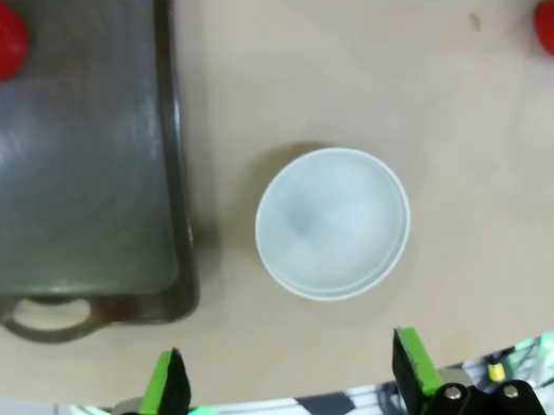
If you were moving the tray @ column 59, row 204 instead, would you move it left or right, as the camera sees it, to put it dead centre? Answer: right
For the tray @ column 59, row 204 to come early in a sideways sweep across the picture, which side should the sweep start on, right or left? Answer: left
